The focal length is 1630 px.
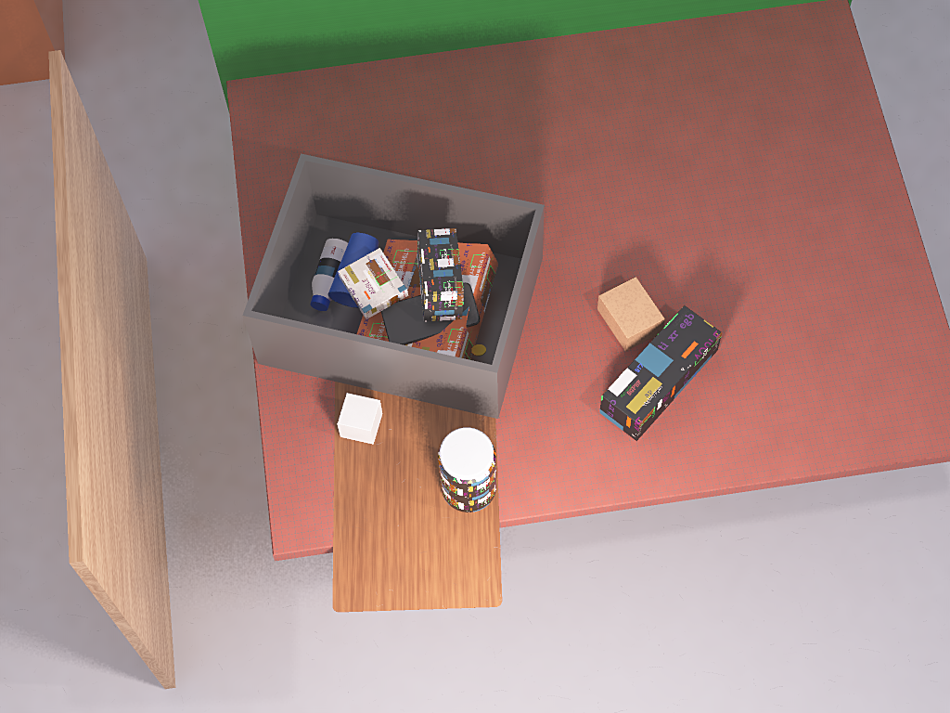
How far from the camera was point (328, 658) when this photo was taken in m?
3.035

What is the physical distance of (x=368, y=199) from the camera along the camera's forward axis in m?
2.660

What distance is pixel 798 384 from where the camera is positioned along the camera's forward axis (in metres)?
2.598

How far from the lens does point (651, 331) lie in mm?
2617

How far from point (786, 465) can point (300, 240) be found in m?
0.863

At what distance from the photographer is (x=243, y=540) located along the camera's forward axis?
10.302ft

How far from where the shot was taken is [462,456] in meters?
2.399

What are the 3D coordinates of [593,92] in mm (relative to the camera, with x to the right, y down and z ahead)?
(207, -461, 2852)

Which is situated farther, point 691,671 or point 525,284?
point 691,671

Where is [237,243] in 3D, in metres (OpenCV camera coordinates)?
(-0.500, -0.237, 3.429)

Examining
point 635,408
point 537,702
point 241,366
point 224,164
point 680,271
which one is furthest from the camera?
point 224,164

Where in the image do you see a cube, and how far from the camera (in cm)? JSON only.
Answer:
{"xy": [360, 418], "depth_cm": 253.0}

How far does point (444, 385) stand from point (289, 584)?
0.760 meters

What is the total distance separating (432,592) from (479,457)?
0.749 feet

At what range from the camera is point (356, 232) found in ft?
8.973

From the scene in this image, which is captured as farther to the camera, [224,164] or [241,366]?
[224,164]

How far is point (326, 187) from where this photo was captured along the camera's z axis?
2660 mm

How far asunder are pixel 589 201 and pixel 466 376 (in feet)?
1.497
